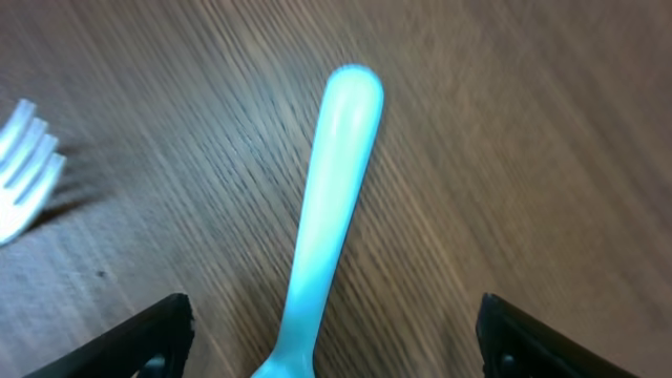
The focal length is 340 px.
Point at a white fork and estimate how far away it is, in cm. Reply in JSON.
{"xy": [32, 164], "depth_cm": 11.6}
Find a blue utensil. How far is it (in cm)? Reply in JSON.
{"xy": [351, 109], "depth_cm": 12.6}
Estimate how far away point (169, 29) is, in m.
0.130
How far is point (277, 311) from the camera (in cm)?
12.1
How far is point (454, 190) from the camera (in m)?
0.134
